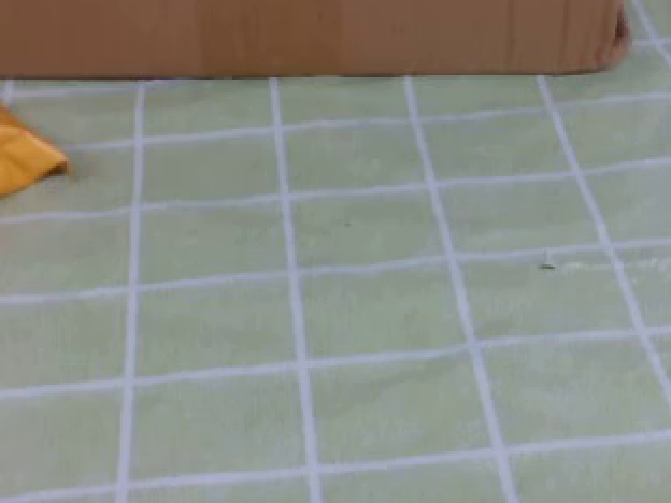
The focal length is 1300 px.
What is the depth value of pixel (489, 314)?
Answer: Approx. 38.2 centimetres.
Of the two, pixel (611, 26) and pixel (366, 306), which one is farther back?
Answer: Pixel (611, 26).
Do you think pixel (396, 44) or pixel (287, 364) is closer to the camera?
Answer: Pixel (287, 364).
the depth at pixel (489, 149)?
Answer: Approx. 44.6 centimetres.
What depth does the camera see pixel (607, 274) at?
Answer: Approx. 39.4 centimetres.
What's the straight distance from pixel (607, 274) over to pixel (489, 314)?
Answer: Approx. 4.1 centimetres.
